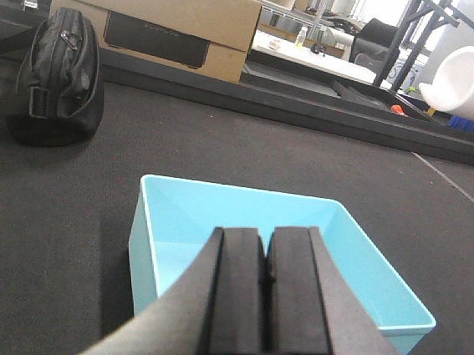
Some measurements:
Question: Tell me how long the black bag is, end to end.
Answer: roughly 246 mm

